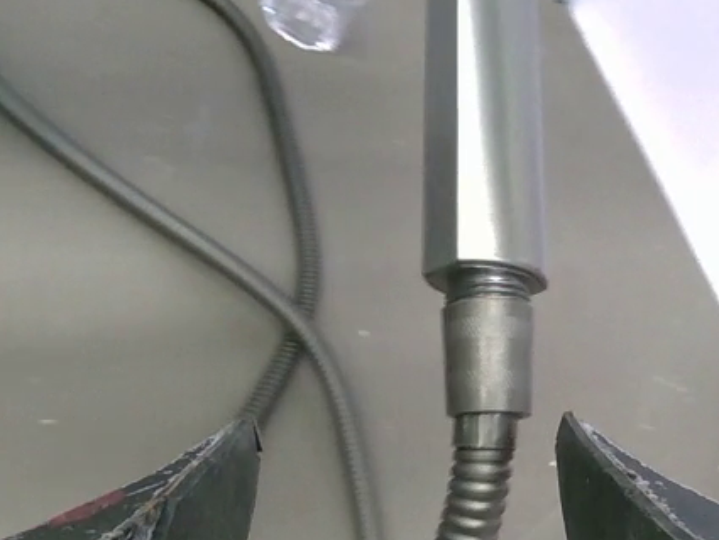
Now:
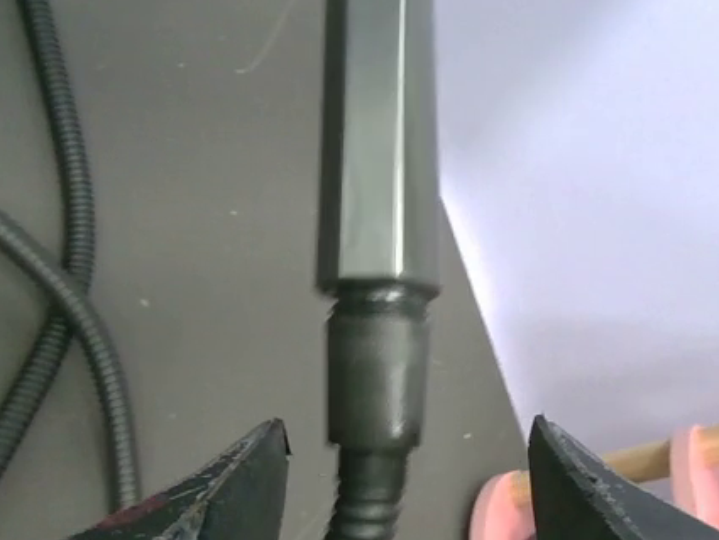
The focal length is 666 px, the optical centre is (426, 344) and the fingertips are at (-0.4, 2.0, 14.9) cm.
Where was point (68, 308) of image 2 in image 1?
[297, 331]
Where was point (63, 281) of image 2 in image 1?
[292, 310]
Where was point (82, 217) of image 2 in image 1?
[310, 265]
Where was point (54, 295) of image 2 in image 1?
[286, 322]
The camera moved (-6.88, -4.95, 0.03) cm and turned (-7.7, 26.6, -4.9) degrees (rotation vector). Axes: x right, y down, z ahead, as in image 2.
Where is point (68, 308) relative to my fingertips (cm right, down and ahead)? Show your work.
In image 1: (297, 331)
Lens distortion: small
Corrected for the turn = (297, 331) rotated by (7.7, -26.6, 4.9) degrees = (-85, 195)
Shift in x = -85 - 68 = -153 px
Pixels from centre = -85 - 426 = -511 px
Depth = (focal length * move right - pixels from centre * move ahead) / shift = (666 * (-6.88) - (-511) * 0.03) / (-153) = (-4582.08 - (-15.33)) / (-153) = -4566.75 / (-153) = 29.8 cm
Right of the camera ~ -16.2 cm
Down from the camera ~ -1.6 cm
Offset = (right, down, depth) - fingertips = (-16.2, -1.6, 29.8) - (-0.4, 2.0, 14.9) = (-15.8, -3.6, 14.9) cm
Between the fingers? no
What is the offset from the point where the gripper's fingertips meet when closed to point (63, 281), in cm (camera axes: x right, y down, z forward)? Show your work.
In image 1: (292, 310)
Lens distortion: small
Corrected for the turn = (292, 310) rotated by (7.7, -26.6, 4.9) degrees = (-92, 167)
Shift in x = -92 - 63 = -155 px
Pixels from centre = -92 - 426 = -518 px
Depth = (focal length * move right - pixels from centre * move ahead) / shift = (666 * (-6.88) - (-518) * 0.03) / (-155) = (-4582.08 - (-15.54)) / (-155) = -4566.54 / (-155) = 29.5 cm
Right of the camera ~ -16.3 cm
Down from the camera ~ -2.8 cm
Offset = (right, down, depth) - fingertips = (-16.3, -2.8, 29.5) - (-0.4, 2.0, 14.9) = (-15.9, -4.8, 14.6) cm
Between the fingers? no
